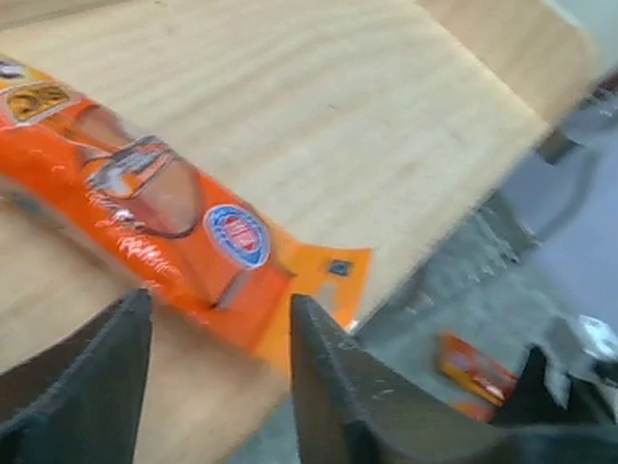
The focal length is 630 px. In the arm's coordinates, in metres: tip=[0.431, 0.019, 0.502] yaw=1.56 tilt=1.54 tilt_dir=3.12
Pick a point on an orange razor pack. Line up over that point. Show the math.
Orange razor pack: at (102, 171)
Where the gripper would land: (150, 404)
Offset right in the image ≈ -0.031 m
Offset up in the image ≈ 0.060 m
Image right, in the arm's axes = (cos(yaw), sin(yaw)) = (cos(1.56), sin(1.56)) = (0.011, 1.000)
Image up, in the arm's axes = (-sin(yaw), cos(yaw)) = (-1.000, 0.011)
Move = offset right × image right + offset up × image up = -0.031 × (0.011, 1.000) + 0.060 × (-1.000, 0.011) = (-0.060, -0.030) m
Target = tip + move = (0.431, 0.019) + (-0.060, -0.030) = (0.371, -0.011) m
Distance to move = √((-0.060)² + (-0.030)²) = 0.067 m
Lined up already (within 0.02 m)? 0.067 ≥ 0.02, so no
